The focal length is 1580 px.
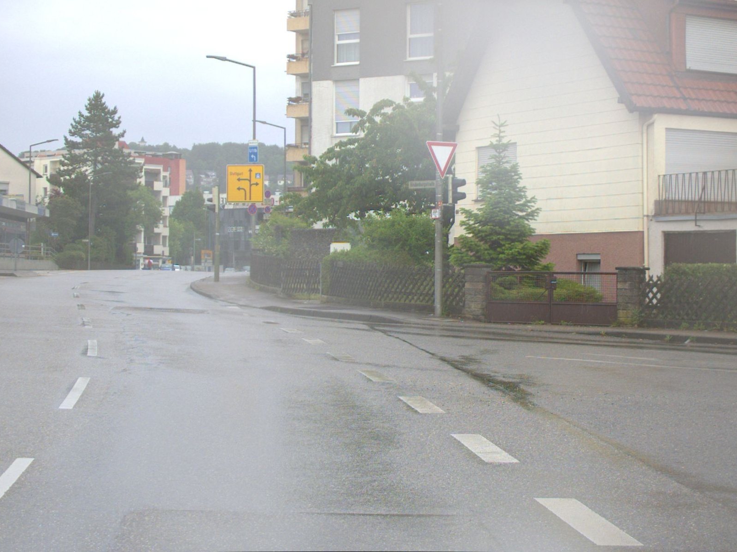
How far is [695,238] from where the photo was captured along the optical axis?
1263 inches

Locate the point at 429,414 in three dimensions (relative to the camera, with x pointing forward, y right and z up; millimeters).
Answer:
(13926, 538, -1218)

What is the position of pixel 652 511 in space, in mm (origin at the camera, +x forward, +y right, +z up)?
(9243, 1654, -1366)

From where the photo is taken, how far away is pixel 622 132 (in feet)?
110

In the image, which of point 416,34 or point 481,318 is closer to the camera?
point 481,318

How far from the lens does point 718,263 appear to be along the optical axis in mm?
29229

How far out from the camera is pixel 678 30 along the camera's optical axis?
33.9m

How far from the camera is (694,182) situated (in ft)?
108

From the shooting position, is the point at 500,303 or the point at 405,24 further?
the point at 405,24

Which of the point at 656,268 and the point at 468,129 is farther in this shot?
the point at 468,129

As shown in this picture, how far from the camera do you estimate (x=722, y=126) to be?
33.3 meters

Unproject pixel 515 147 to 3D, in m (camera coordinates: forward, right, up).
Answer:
(32.54, 3.02, 2.63)

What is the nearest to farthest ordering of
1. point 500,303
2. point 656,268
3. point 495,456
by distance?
point 495,456 → point 656,268 → point 500,303

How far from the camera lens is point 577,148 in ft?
115

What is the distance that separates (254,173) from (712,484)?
5252 cm

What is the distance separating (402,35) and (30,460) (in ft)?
176

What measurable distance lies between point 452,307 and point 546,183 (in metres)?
5.71

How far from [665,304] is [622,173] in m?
5.54

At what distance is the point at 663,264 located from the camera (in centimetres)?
3274

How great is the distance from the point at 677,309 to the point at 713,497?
18991 millimetres

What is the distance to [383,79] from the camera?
209ft

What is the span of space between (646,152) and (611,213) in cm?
172

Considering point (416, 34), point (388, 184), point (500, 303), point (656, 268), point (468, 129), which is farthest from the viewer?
point (416, 34)
